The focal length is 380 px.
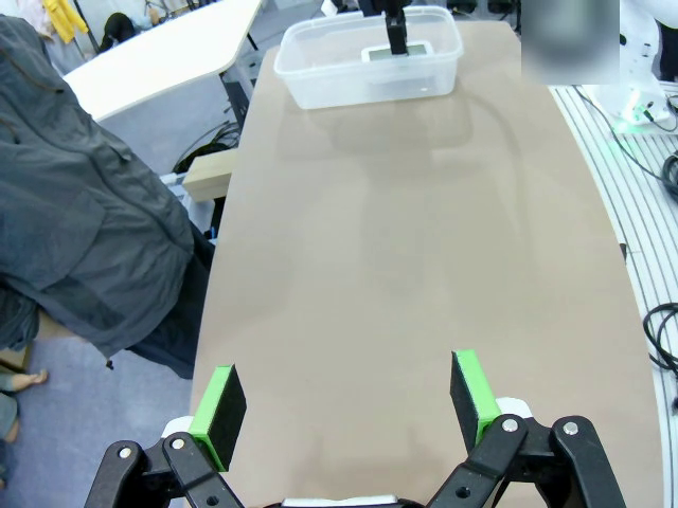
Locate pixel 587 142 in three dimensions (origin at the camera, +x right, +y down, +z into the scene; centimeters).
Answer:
(53.7, -25.7, 69.4)

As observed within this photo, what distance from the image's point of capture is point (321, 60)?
758mm

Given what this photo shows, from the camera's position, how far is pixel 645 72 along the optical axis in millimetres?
568

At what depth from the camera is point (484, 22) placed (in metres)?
0.752

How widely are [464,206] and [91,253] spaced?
0.548 m

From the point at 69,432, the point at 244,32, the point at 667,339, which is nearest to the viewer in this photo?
the point at 667,339

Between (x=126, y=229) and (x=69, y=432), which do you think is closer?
(x=126, y=229)

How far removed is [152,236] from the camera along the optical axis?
593mm

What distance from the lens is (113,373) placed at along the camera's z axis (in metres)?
1.575

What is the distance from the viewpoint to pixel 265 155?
25.86 inches

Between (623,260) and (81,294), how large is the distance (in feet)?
2.589

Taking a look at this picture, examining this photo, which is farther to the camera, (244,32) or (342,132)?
(244,32)

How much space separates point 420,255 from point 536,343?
7.44 inches

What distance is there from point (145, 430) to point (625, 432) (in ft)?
5.503

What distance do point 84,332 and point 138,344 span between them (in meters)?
0.139

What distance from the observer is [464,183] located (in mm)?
542

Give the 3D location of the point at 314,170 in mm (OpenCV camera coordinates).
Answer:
(-44, -145, 612)

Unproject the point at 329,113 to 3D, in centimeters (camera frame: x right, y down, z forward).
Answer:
(-2.1, -27.0, 67.5)

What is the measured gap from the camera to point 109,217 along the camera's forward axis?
51.0 centimetres

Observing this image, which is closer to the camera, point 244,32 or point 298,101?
point 298,101

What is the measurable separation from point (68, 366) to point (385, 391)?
1996mm

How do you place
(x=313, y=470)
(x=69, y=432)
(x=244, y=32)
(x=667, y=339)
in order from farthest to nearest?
1. (x=69, y=432)
2. (x=244, y=32)
3. (x=667, y=339)
4. (x=313, y=470)

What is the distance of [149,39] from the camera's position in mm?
1153
